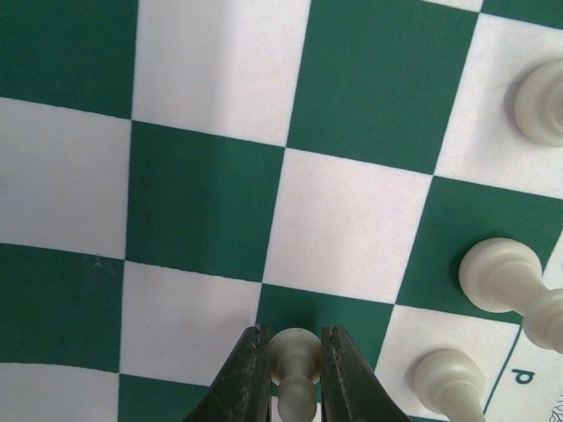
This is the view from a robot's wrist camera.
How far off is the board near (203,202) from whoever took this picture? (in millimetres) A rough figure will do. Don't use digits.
Ninety-six millimetres

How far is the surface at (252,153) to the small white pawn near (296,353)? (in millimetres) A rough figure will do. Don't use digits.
Fifty millimetres

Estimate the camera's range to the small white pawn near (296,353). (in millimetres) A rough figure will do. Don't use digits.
Ninety-three millimetres

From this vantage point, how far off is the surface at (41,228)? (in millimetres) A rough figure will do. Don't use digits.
Ninety-nine millimetres

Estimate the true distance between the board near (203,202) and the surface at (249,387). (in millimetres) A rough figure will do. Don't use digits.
Forty-eight millimetres

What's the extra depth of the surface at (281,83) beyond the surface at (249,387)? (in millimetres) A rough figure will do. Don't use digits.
Twenty-four millimetres

